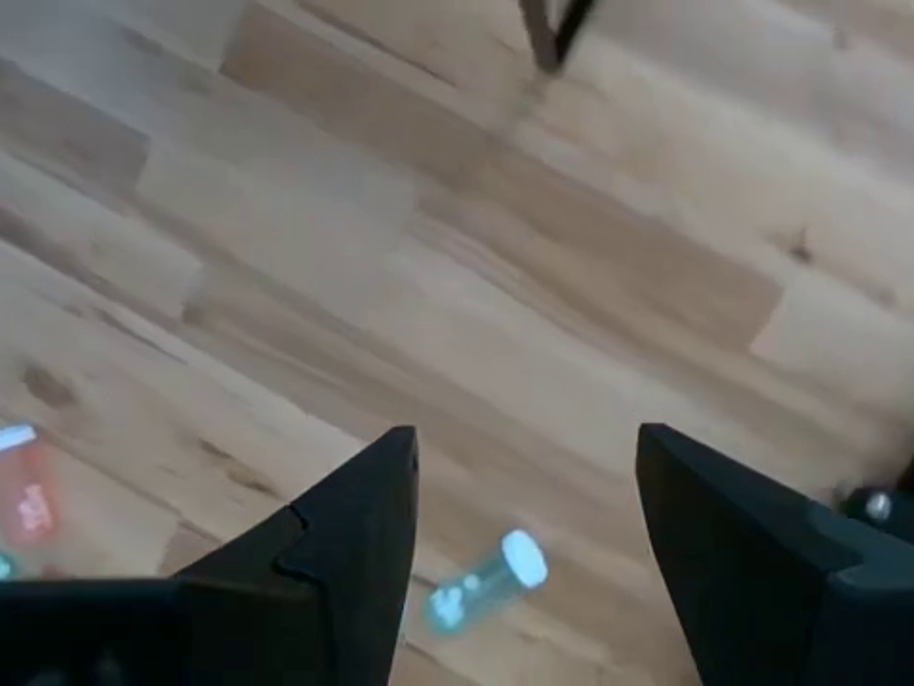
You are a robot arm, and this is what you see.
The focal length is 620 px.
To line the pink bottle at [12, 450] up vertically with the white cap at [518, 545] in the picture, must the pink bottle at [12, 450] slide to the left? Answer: no
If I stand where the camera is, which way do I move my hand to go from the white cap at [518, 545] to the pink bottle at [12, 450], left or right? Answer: left
